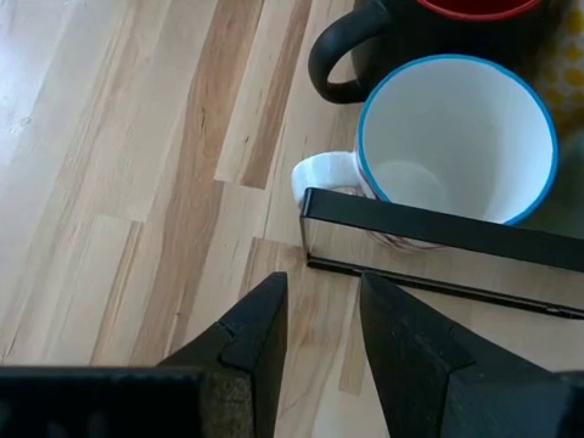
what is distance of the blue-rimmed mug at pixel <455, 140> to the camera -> ~0.219 m
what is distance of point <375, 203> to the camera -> ~0.131 m
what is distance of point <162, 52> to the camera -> ~0.361 m
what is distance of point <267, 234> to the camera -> ~0.315 m
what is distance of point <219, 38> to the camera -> ~0.362 m
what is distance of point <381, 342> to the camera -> ~0.087 m
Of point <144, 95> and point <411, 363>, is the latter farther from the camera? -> no
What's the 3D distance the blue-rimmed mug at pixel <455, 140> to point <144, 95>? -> ~0.267 m
